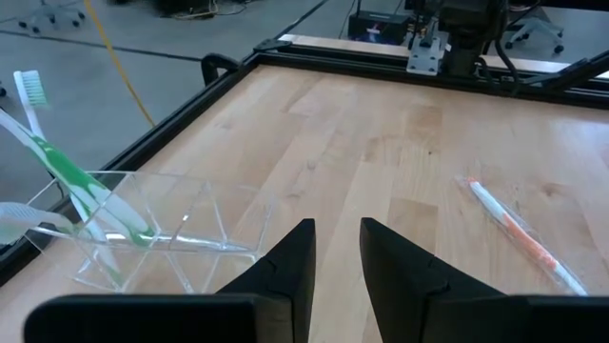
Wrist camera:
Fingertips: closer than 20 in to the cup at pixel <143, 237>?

Yes.

